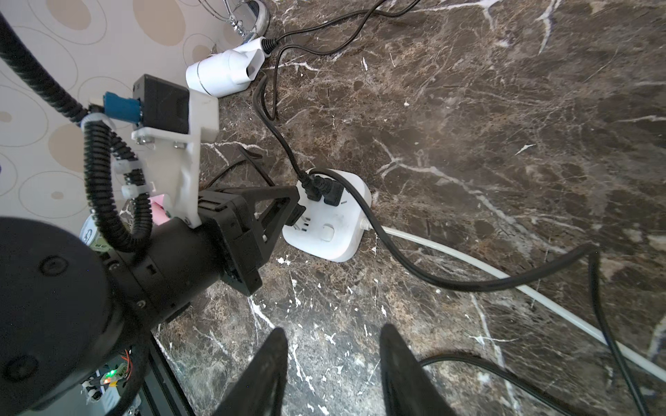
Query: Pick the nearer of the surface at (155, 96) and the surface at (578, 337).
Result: Comparing how far the surface at (155, 96) and the surface at (578, 337) are from the camera, the nearer is the surface at (155, 96).
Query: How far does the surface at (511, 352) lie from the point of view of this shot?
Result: The depth of the surface at (511, 352) is 18.8 cm.
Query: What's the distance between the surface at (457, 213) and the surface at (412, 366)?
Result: The surface at (457, 213) and the surface at (412, 366) sit about 19.8 cm from each other.
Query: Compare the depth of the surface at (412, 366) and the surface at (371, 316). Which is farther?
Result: Of the surface at (412, 366) and the surface at (371, 316), the one sitting further away is the surface at (371, 316).
